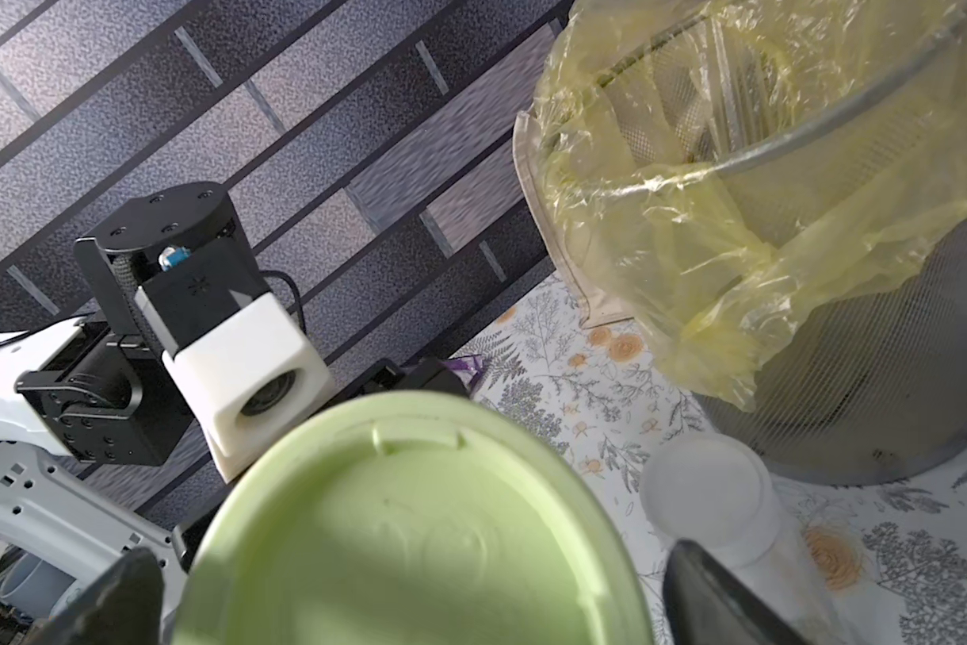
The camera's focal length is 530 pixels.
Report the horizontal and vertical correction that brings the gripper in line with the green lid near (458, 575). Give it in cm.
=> right 0.9 cm and down 0.0 cm
